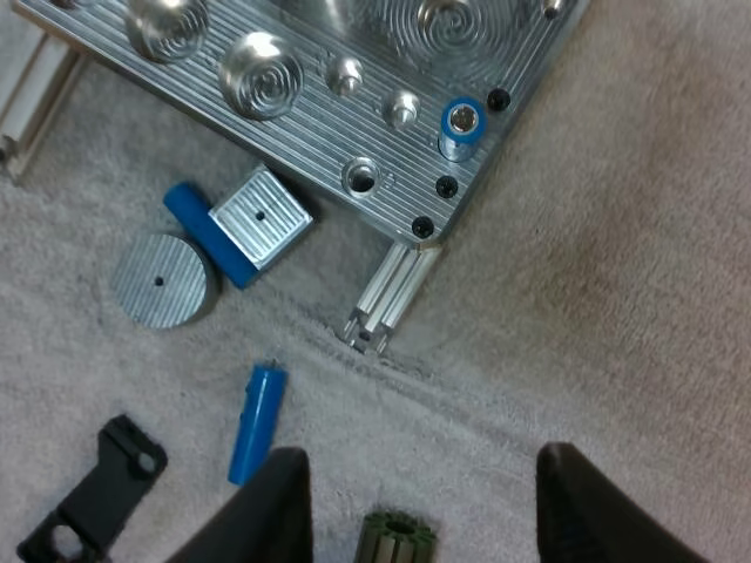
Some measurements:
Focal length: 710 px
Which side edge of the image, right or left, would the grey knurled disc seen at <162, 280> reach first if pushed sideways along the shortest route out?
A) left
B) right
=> A
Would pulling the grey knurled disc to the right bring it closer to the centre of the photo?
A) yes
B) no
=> A
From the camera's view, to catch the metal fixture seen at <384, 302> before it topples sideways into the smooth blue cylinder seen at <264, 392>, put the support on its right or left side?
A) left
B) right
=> A
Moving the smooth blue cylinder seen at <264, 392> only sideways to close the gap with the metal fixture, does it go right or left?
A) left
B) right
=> B
